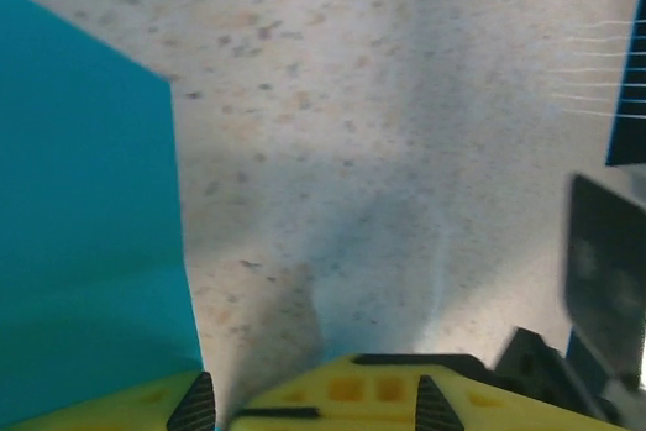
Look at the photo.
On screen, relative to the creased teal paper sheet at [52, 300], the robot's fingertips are lower.
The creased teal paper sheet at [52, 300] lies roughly 5.1cm from the fingertips.
